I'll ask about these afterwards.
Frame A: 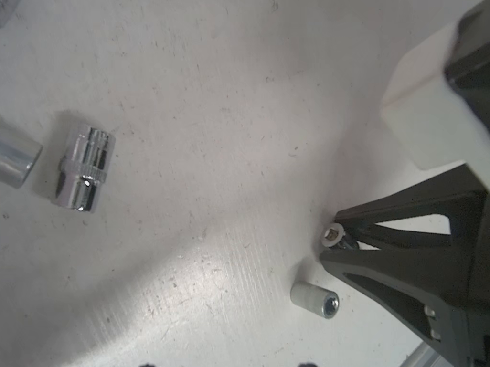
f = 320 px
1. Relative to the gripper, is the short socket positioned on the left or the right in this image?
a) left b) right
a)
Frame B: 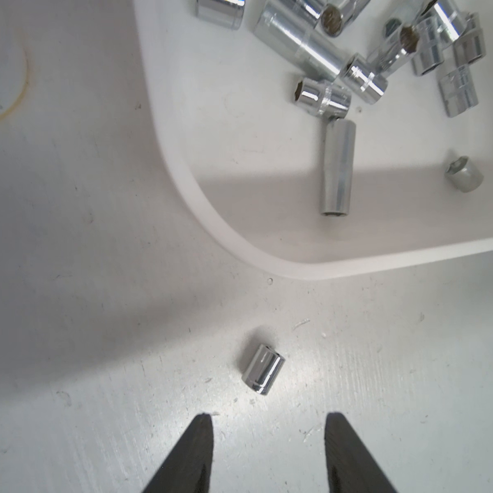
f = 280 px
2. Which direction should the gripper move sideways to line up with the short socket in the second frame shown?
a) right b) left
a)
